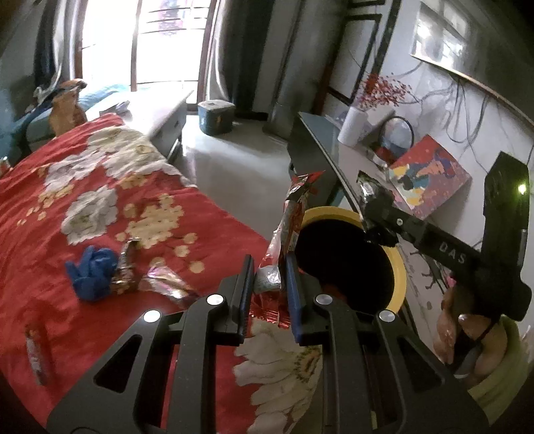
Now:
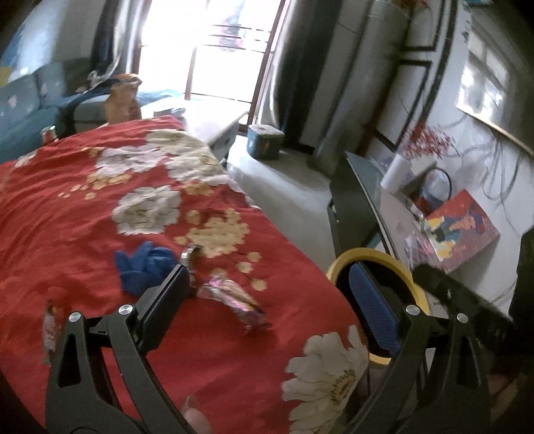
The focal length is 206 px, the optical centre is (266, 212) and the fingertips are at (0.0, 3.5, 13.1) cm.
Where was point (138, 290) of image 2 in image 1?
[91, 295]
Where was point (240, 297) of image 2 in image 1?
[174, 284]
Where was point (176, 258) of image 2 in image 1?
[116, 256]
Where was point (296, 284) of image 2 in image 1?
[236, 260]
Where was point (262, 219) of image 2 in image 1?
[198, 197]
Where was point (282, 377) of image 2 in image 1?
[233, 362]
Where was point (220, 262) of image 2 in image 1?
[158, 251]
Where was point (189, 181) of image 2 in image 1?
[124, 175]
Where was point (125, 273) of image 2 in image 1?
[76, 282]
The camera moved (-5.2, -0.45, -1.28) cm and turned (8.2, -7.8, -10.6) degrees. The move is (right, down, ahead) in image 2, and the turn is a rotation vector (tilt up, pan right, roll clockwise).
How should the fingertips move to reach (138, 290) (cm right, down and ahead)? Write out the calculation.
Same point in image 1: (91, 295)
Lens distortion: too large to triangulate
Estimated depth ≈ 17.0 cm
Right of the camera ≈ -13.1 cm
Down from the camera ≈ 8.0 cm
From the fingertips = (right, down, depth) - fingertips = (-13.1, 8.0, 17.0) - (0.0, 3.5, 13.1) = (-13.1, 4.5, 3.9) cm
Between the fingers? no
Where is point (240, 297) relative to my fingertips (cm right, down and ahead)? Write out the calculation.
Same point in image 1: (174, 284)
Lens distortion: too large to triangulate
Estimated depth ≈ 18.7 cm
Right of the camera ≈ -2.6 cm
Down from the camera ≈ 8.2 cm
From the fingertips = (right, down, depth) - fingertips = (-2.6, 8.2, 18.7) - (0.0, 3.5, 13.1) = (-2.6, 4.7, 5.6) cm
Between the fingers? no
